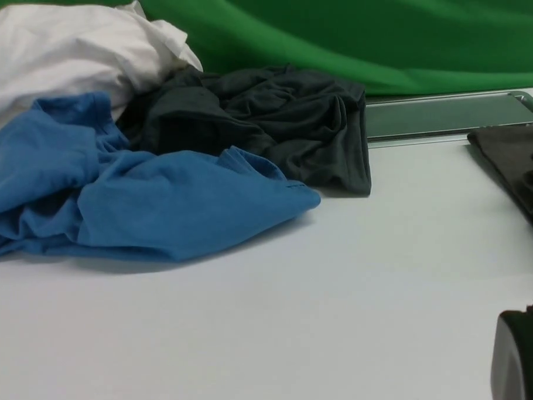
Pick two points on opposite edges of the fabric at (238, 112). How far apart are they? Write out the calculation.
Actual span: about 21.9 cm
Edges: (147, 94), (366, 139)
Apparent span = sqrt((366 - 147)^2 + (139 - 94)^2) = 224 px
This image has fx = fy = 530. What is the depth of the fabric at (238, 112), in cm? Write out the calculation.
Distance = focal length * actual span / apparent span = 530 * 21.9 / 224 = 51.8 cm
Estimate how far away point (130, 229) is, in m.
0.37
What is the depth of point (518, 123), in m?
0.57
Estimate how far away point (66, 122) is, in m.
0.45
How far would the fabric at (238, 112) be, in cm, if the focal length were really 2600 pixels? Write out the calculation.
Distance = focal length * actual span / apparent span = 2600 * 21.9 / 224 = 254.2 cm
